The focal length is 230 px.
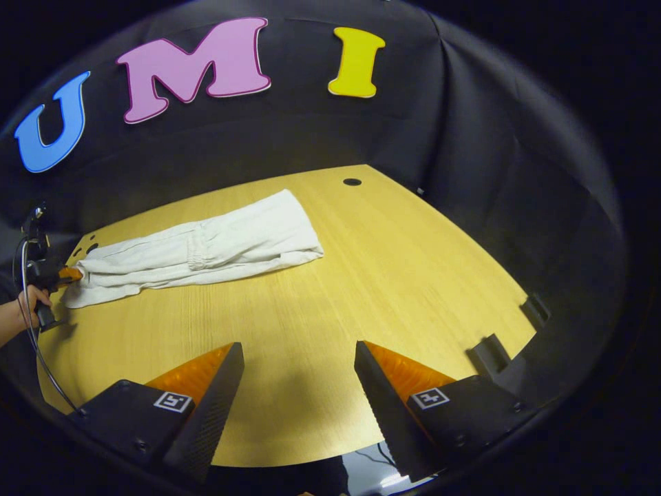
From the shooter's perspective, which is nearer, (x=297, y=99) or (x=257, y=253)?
(x=257, y=253)

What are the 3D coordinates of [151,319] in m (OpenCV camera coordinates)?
(-0.305, 0.142, 0.269)

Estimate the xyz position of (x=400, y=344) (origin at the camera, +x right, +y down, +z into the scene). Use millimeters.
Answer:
(104, 150, 272)

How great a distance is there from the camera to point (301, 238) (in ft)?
1.326

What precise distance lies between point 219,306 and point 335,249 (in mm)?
240

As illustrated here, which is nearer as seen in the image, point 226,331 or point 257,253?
point 226,331

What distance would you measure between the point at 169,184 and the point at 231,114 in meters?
0.296

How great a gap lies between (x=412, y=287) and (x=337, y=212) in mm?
265

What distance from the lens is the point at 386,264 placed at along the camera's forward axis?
0.391 metres

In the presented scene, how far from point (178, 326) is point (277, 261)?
214 mm

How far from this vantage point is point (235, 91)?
35.6 centimetres

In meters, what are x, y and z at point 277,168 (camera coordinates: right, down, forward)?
(-0.158, -0.283, 0.630)

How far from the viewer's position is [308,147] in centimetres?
60.4

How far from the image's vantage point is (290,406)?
198 mm

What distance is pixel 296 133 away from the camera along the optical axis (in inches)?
21.49

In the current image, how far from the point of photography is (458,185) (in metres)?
0.668

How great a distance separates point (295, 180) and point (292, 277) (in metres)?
0.407

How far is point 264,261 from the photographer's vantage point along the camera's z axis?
0.373m

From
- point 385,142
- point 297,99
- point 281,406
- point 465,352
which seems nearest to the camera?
point 281,406

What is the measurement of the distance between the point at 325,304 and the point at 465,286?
0.872 feet

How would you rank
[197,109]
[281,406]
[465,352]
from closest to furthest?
1. [281,406]
2. [465,352]
3. [197,109]

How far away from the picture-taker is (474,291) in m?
0.343

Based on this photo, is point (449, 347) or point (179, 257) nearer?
point (449, 347)
